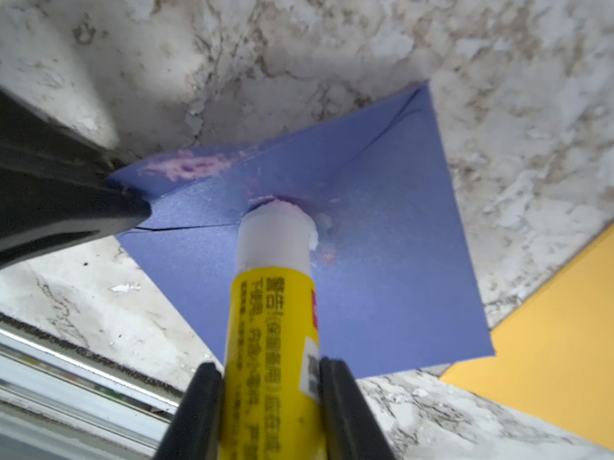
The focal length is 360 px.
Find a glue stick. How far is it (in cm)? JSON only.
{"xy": [272, 451], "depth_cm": 6.2}
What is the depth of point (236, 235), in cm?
12.2
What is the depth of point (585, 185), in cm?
10.4
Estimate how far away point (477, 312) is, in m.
0.13
